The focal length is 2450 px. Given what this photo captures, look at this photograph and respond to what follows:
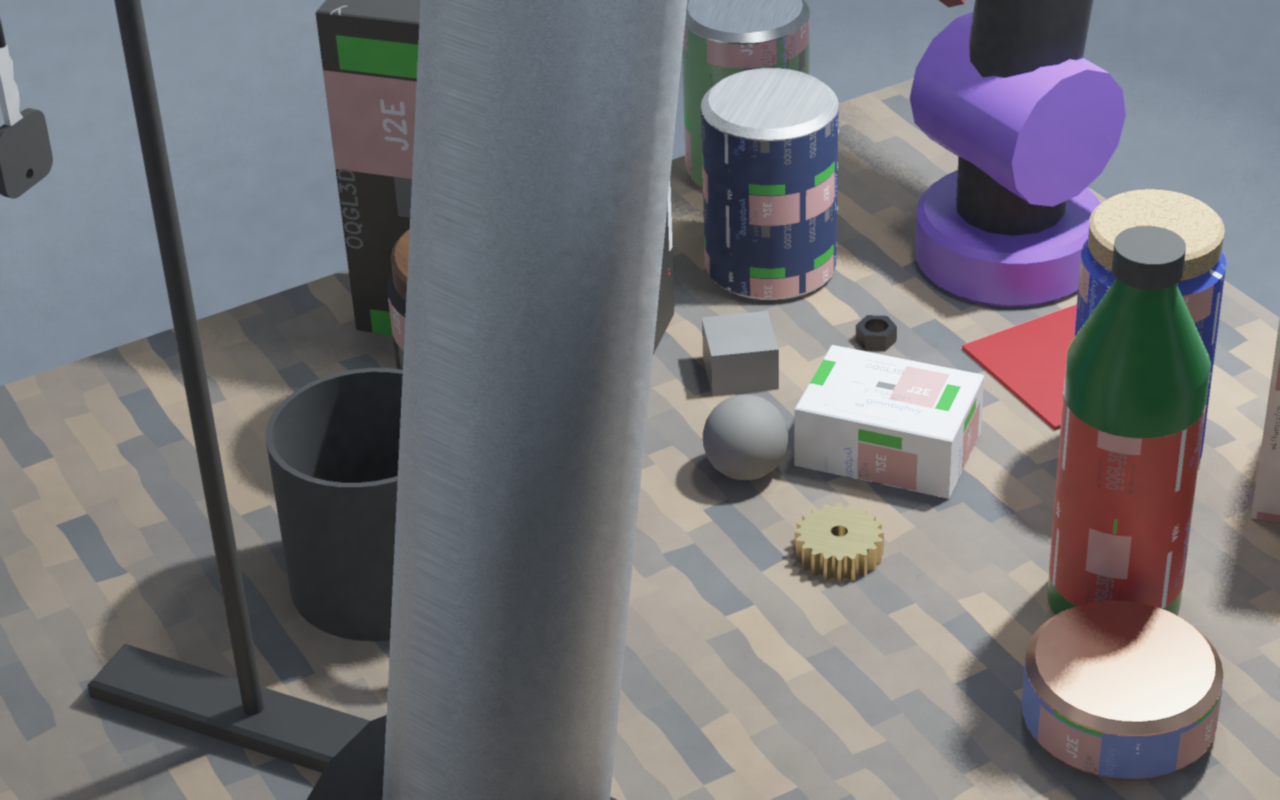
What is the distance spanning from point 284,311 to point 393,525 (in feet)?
0.972

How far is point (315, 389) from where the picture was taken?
3.789 feet

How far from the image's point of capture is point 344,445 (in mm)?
1182

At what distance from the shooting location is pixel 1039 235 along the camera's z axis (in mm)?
1338

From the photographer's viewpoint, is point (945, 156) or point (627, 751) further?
point (945, 156)

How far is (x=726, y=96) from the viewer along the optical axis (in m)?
1.323

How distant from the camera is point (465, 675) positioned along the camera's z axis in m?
0.764

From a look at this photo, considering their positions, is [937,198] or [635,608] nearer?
[635,608]

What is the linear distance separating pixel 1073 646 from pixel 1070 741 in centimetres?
4.5

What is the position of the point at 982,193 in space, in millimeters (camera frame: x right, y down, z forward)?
(186, -112, 1332)

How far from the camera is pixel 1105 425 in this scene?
105.8cm

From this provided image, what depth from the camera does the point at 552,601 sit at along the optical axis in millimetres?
753

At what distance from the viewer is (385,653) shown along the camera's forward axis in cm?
113.7

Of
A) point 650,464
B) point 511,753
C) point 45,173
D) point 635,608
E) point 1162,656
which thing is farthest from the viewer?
point 650,464

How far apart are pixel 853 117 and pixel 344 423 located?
47.7 centimetres

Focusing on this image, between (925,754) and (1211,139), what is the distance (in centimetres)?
233.0

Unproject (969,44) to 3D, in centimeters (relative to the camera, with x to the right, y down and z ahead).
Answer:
(17.6, -19.0, 131.0)
